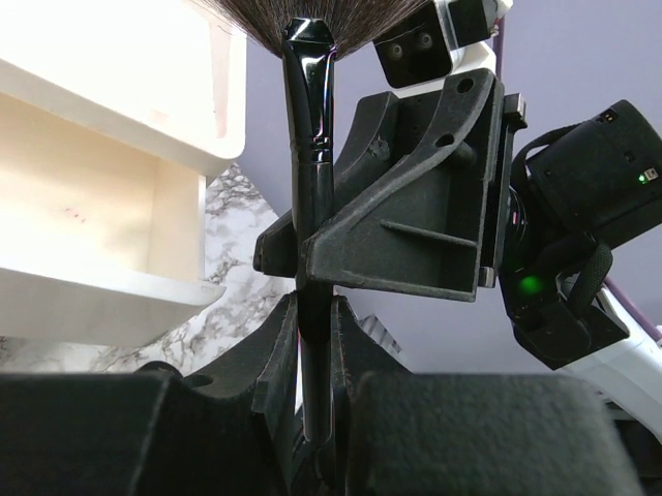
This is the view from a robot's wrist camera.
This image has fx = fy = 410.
Depth of the spot at x=96, y=123 from the viewer? -> around 22.2 centimetres
how far away is the spot at x=287, y=349 from the camera in this shot -> around 9.9 centimetres
Depth estimate for the spot at x=585, y=230, please. -> around 23.7 centimetres
